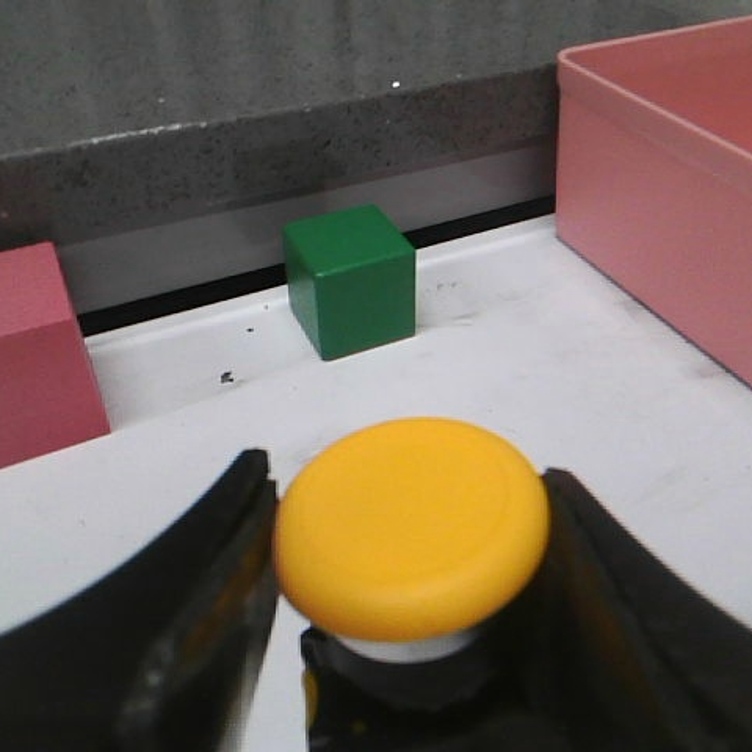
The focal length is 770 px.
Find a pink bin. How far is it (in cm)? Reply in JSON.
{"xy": [737, 152], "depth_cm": 30.0}
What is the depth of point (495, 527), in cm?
9.8
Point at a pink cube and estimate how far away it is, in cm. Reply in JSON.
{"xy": [2, 379], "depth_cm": 28.8}
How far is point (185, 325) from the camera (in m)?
0.38
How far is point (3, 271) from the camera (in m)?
0.31
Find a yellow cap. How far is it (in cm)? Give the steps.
Location: (414, 525)
Endpoints: (276, 529), (547, 529)
Apparent size = 547 − 276 = 271 px
Physical size ≈ 3.6 cm
Depth = focal length × physical size / apparent size = 770 × 3.6 / 271 = 10.2 cm
